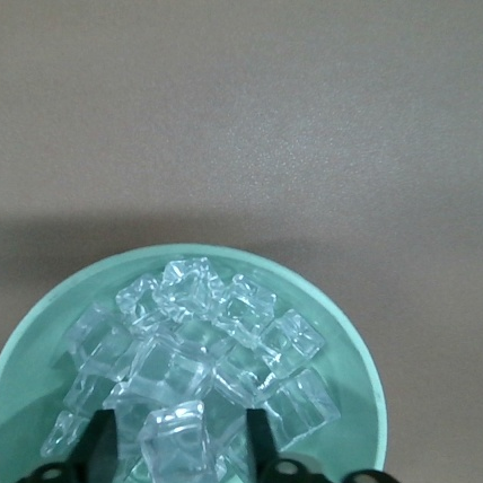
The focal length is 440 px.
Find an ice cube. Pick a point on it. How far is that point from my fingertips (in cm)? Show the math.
Where the fingertips would meet: at (180, 431), depth ≈ 16.4 cm
Ice cube: at (290, 341), depth ≈ 16.0 cm
Forward = object depth − fingertip depth = 16.0 − 16.4 = -0.4 cm
Right of the fingertips ≈ 4.1 cm
Down from the fingertips ≈ -3.5 cm
Straight-line distance = √(forward² + right² + down²) = √((-0.4)² + 4.1² + (-3.5)²) = 5.4 cm
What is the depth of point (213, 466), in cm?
16.4
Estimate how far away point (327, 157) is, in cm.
18.0
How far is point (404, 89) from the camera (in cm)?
17.6
